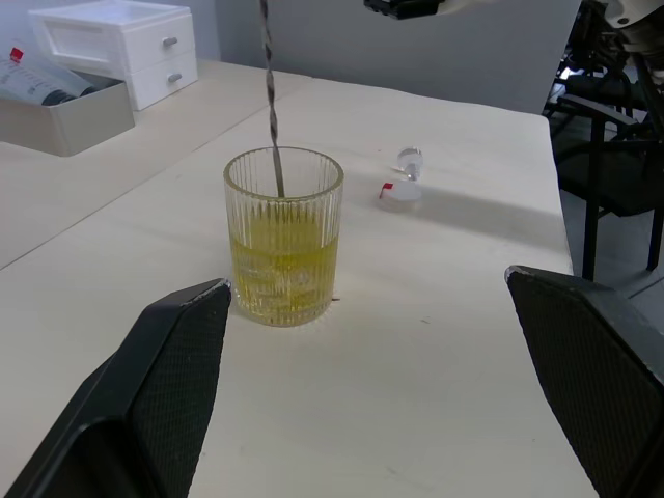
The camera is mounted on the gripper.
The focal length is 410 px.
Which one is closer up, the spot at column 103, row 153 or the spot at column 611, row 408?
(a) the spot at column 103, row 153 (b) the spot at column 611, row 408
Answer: (b) the spot at column 611, row 408
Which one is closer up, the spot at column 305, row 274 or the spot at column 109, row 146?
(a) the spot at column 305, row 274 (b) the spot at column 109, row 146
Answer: (a) the spot at column 305, row 274
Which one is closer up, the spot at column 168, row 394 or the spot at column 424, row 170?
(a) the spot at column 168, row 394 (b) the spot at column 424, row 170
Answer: (a) the spot at column 168, row 394
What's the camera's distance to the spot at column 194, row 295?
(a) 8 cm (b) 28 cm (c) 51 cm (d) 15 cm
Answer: (a) 8 cm
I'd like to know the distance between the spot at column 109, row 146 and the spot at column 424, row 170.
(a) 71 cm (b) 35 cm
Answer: (b) 35 cm
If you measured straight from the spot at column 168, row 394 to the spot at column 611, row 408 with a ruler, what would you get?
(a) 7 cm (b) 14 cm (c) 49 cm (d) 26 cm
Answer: (a) 7 cm
